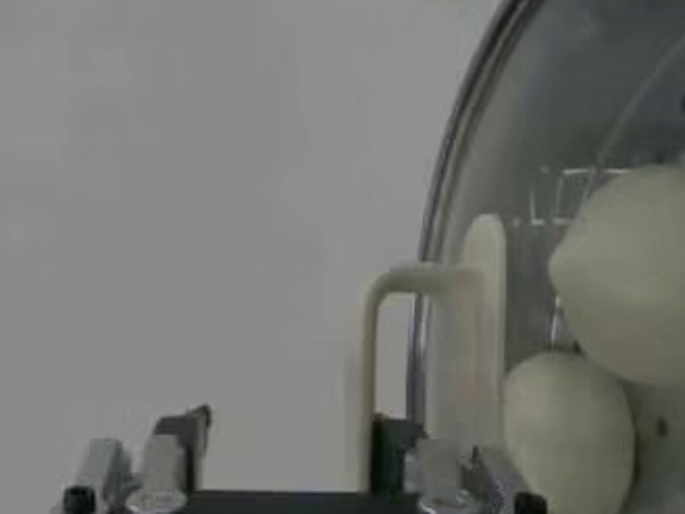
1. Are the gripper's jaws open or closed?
The gripper's jaws are open.
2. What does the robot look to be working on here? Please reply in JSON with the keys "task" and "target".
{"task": "reaching for or gripping a handle", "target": "cream-coloured handle"}
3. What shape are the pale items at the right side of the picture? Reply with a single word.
Round
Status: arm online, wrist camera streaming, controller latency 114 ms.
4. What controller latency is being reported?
The reported controller latency is 114 ms.
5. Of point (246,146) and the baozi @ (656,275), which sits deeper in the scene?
point (246,146)
